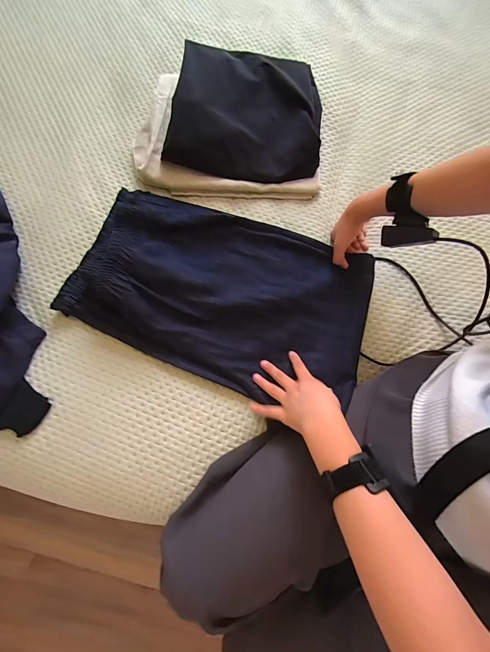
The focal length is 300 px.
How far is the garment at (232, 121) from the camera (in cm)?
58.5
